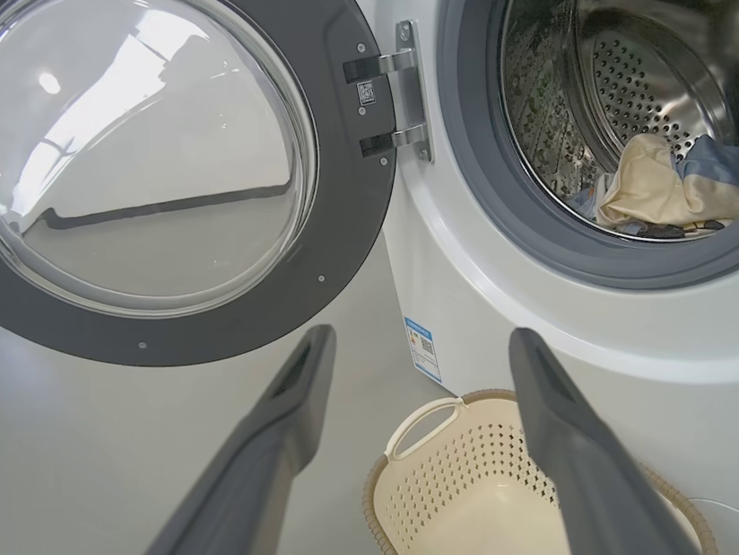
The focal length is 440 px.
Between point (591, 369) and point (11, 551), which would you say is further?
point (11, 551)

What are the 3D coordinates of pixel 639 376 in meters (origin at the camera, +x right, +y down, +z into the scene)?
(0.228, 0.085, 0.353)

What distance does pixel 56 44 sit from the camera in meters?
0.327

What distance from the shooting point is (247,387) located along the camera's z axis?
0.798 m

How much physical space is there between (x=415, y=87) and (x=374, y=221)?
145 millimetres

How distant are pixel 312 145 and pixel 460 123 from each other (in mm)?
143

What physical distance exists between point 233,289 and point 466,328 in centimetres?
28.2

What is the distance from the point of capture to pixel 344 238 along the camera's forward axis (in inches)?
18.98

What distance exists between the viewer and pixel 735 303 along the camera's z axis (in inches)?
10.92

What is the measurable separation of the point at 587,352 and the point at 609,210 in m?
0.144

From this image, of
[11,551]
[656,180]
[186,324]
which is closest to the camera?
[656,180]

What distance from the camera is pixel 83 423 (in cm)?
80.7

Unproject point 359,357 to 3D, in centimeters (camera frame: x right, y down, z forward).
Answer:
(-1.6, 14.7, 80.9)

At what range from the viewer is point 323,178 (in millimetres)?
440

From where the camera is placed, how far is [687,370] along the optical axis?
0.321m

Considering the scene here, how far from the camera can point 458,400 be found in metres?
0.485

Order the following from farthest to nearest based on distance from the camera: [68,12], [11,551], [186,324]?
[11,551]
[186,324]
[68,12]

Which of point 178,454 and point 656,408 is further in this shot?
point 178,454

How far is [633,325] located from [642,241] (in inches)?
3.38

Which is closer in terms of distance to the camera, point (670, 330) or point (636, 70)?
point (670, 330)

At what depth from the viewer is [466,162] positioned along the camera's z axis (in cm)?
42.9

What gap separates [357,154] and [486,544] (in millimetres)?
451

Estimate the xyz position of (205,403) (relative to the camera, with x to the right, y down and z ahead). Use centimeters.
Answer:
(-28.1, 21.9, 79.2)
